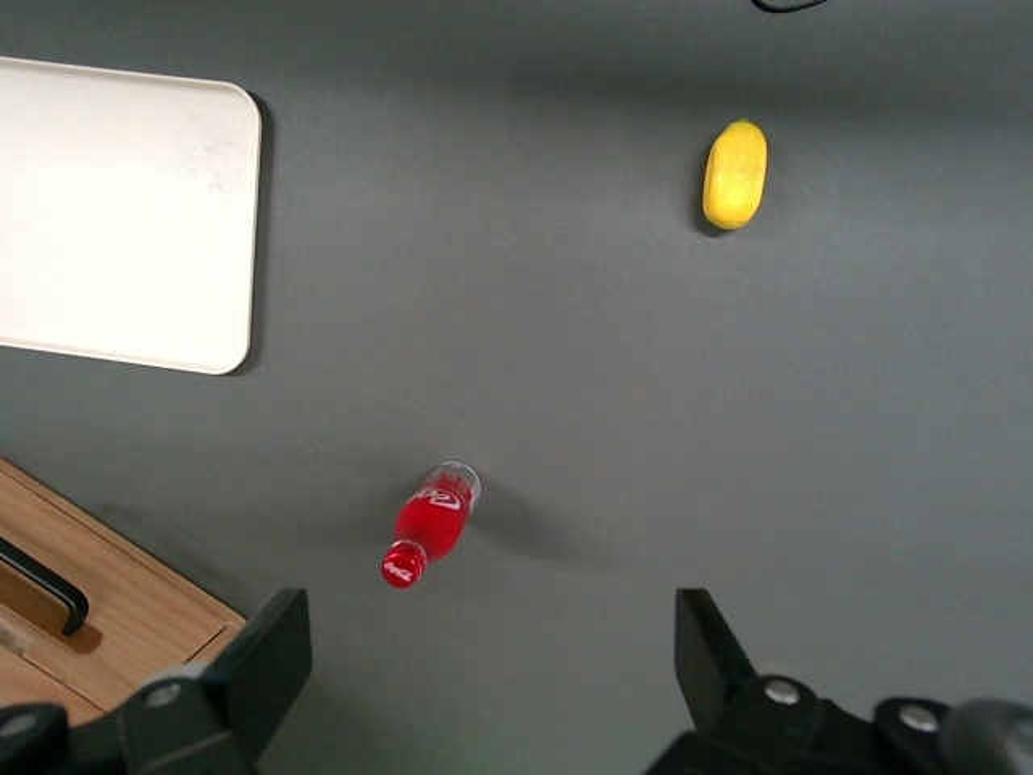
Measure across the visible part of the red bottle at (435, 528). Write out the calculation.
Physical size ≈ 5.0 cm
Opposite edges: (400, 511), (457, 539)
Apparent size = √((457 - 400)² + (539 - 511)²) = 64 px
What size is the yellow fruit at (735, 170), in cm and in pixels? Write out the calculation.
Physical size ≈ 9.0 cm
Opposite edges: (727, 229), (743, 120)
Apparent size = √((743 - 727)² + (229 - 120)²) = 110 px
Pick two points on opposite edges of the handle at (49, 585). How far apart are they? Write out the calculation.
Physical size ≈ 8.7 cm
Opposite edges: (17, 547), (82, 623)
Apparent size = √((82 - 17)² + (623 - 547)²) = 100 px
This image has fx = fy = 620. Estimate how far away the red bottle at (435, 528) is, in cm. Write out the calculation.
Distance = focal length × physical size / apparent size = 620 × 5.0 / 64 = 48.4 cm
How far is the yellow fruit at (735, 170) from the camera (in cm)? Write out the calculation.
Distance = focal length × physical size / apparent size = 620 × 9.0 / 110 = 50.7 cm
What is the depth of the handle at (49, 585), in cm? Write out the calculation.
Distance = focal length × physical size / apparent size = 620 × 8.7 / 100 = 53.9 cm
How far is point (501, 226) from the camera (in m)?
0.575
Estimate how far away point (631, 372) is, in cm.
58.8
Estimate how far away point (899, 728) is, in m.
0.086
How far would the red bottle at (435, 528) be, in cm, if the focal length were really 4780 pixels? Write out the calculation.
Distance = focal length × physical size / apparent size = 4780 × 5.0 / 64 = 373.4 cm
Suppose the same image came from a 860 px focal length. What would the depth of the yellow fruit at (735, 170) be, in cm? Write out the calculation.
Distance = focal length × physical size / apparent size = 860 × 9.0 / 110 = 70.4 cm
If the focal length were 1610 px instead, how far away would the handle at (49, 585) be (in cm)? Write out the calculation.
Distance = focal length × physical size / apparent size = 1610 × 8.7 / 100 = 140.1 cm
